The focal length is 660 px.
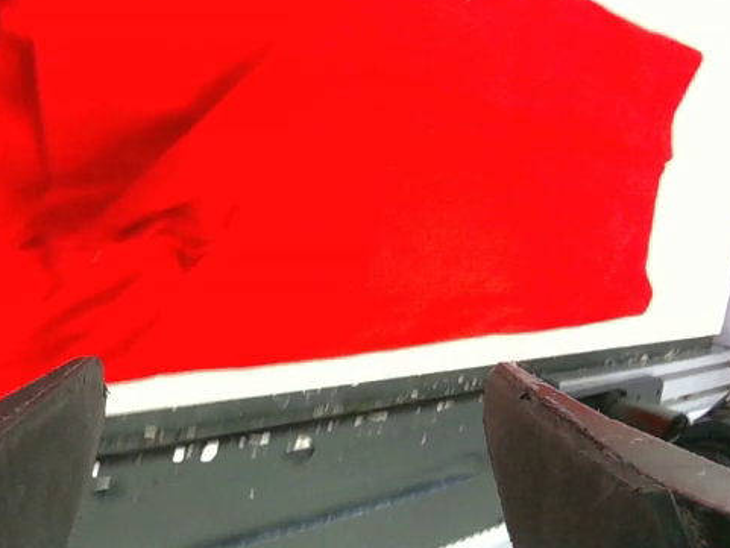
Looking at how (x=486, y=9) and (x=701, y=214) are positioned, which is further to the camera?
(x=701, y=214)

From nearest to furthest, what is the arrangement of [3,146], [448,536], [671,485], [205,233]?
[671,485], [3,146], [205,233], [448,536]

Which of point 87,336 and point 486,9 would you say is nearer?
point 87,336

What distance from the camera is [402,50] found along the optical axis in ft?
1.250

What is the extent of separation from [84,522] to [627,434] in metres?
0.279

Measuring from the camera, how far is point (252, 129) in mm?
322

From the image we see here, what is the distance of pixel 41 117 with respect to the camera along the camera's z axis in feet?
0.826

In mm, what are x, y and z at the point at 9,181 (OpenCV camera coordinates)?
(-142, -37, 248)

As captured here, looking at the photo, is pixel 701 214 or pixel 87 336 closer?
pixel 87 336

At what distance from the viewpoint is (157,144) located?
0.947 ft

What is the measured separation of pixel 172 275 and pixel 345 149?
122 millimetres

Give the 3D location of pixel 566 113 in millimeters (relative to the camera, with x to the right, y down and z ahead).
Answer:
(144, -117, 499)

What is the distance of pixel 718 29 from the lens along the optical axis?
0.634 m

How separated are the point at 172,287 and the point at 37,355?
0.069m

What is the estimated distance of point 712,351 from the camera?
0.790 meters

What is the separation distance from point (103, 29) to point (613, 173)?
0.425 meters

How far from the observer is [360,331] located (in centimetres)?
40.0

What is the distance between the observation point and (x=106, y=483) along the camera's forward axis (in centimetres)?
30.5

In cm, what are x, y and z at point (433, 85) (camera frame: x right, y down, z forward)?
(3.9, -11.3, 40.3)

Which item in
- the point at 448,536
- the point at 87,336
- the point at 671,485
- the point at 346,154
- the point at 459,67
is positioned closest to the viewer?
the point at 671,485

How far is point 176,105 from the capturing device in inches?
11.49

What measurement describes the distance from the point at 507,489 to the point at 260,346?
23.2 cm

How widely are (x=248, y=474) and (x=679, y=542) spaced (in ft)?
1.028
